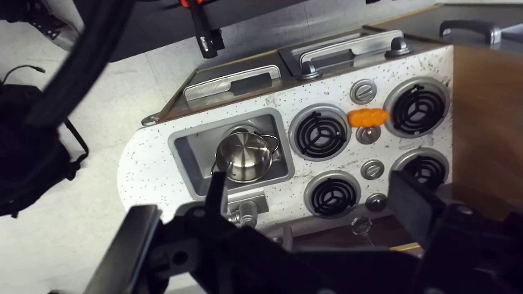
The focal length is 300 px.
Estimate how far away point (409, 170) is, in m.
0.703
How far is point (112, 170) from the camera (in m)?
1.356
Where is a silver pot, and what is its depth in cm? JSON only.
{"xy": [244, 153], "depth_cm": 70.5}
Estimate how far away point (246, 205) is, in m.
0.751
